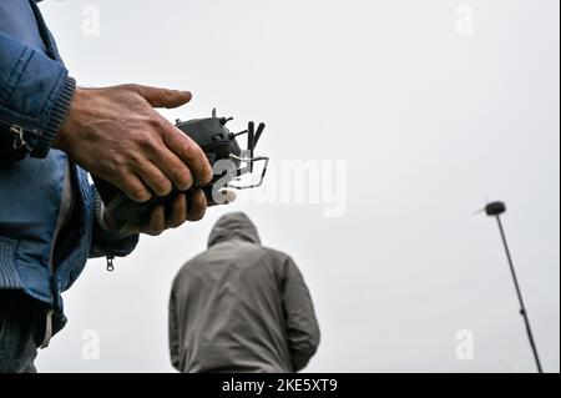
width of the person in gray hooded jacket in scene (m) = 0.51
